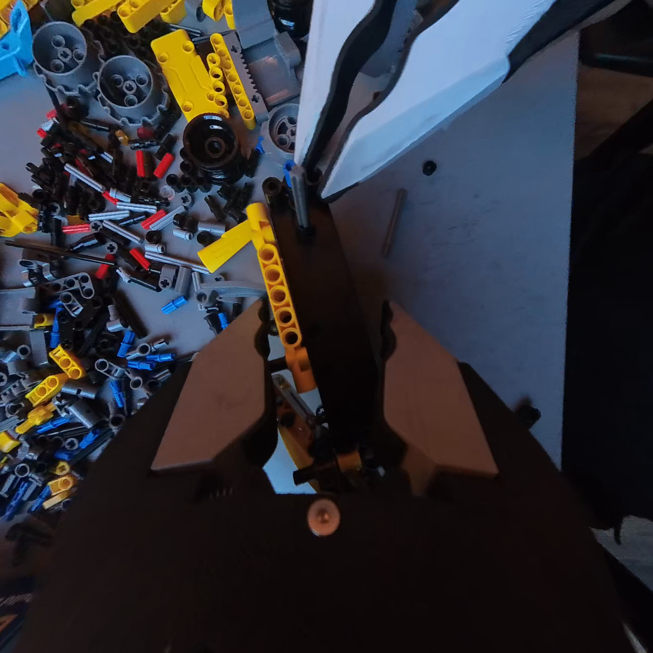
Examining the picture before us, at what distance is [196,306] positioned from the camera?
0.554 ft

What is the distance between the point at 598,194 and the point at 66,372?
0.444m

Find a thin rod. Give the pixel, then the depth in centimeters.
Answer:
[394, 222], 17.1 centimeters

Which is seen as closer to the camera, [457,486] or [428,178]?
[457,486]

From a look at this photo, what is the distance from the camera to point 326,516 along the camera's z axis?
0.171ft

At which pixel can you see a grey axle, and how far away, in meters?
(299, 201), 0.101 meters

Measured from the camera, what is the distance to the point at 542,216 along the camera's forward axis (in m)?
0.179

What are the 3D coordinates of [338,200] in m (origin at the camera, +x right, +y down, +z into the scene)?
(0.007, -0.080, 0.174)

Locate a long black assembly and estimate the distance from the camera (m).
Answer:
(318, 282), 0.112 m

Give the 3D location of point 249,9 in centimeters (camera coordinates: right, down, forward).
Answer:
(-4.4, -18.3, 15.8)

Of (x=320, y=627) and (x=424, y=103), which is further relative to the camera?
(x=424, y=103)

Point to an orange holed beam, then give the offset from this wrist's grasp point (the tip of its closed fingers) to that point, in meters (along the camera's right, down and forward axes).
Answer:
[279, 293], offset (-0.018, 0.002, -0.045)

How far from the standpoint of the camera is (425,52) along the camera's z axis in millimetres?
77

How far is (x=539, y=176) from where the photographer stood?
0.588 ft

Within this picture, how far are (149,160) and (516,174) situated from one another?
0.231 metres

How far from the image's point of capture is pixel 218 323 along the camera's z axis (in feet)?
0.539

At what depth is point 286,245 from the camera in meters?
0.112

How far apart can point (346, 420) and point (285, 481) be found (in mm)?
92

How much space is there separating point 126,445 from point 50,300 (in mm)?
153

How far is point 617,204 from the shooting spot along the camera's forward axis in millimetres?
243

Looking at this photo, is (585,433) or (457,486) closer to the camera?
(457,486)
